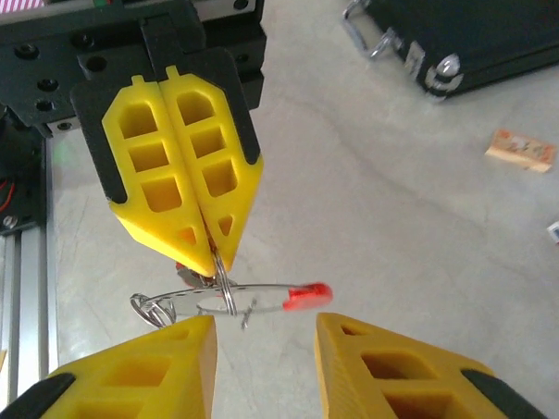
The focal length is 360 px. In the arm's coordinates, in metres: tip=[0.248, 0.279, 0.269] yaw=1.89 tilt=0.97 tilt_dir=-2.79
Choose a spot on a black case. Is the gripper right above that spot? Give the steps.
Black case: pixel (465, 32)
Going straight down, the gripper lands at: (279, 380)
Gap right in the image ≈ 0.221 m
Gap up in the image ≈ 0.341 m
Image right, in the arm's axes = (cos(yaw), sin(yaw)) = (cos(1.89), sin(1.89)) = (-0.314, 0.949)
Image up, in the arm's axes = (-sin(yaw), cos(yaw)) = (-0.949, -0.314)
Move = gap right × image right + gap up × image up = 0.221 × (-0.314, 0.949) + 0.341 × (-0.949, -0.314) = (-0.393, 0.103) m
New position = tip + move = (0.248, 0.279) + (-0.393, 0.103) = (-0.145, 0.382) m
Length of the move = √((-0.393)² + 0.103²) = 0.406 m
Lined up (within 0.02 m)? 0.406 ≥ 0.02, so no
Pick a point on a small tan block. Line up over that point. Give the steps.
Small tan block: pixel (535, 154)
Going straight down, the gripper lands at: (279, 380)
Gap right in the image ≈ 0.278 m
Gap up in the image ≈ 0.208 m
Image right, in the arm's axes = (cos(yaw), sin(yaw)) = (cos(1.89), sin(1.89)) = (-0.314, 0.949)
Image up, in the arm's axes = (-sin(yaw), cos(yaw)) = (-0.949, -0.314)
Move = gap right × image right + gap up × image up = 0.278 × (-0.314, 0.949) + 0.208 × (-0.949, -0.314) = (-0.285, 0.199) m
New position = tip + move = (0.248, 0.279) + (-0.285, 0.199) = (-0.037, 0.478) m
Length of the move = √((-0.285)² + 0.199²) = 0.348 m
Lined up before moving (within 0.02 m)? 0.348 ≥ 0.02, so no
